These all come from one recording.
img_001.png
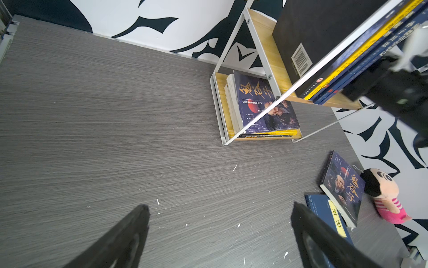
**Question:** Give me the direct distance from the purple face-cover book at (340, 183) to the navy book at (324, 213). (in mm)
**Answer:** 153mm

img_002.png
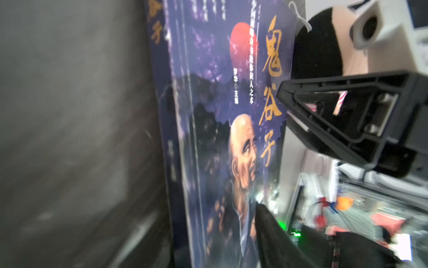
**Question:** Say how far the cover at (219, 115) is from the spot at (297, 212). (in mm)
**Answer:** 341mm

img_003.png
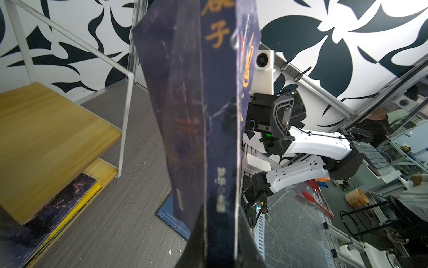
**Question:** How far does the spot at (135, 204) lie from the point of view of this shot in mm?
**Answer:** 447mm

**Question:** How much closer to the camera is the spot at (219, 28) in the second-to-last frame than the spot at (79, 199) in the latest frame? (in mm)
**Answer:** 264mm

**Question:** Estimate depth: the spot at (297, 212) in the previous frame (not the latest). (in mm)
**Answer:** 324mm

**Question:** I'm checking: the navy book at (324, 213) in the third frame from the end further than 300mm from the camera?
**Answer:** Yes

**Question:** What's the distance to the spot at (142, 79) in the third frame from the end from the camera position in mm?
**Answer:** 375mm

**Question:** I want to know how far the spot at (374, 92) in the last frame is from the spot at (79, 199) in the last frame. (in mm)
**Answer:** 1021mm

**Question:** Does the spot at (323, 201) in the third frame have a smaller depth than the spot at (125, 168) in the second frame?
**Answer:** No

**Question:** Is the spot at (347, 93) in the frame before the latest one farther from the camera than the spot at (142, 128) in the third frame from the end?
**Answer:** No

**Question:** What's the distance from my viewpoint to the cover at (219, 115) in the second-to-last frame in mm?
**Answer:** 85mm

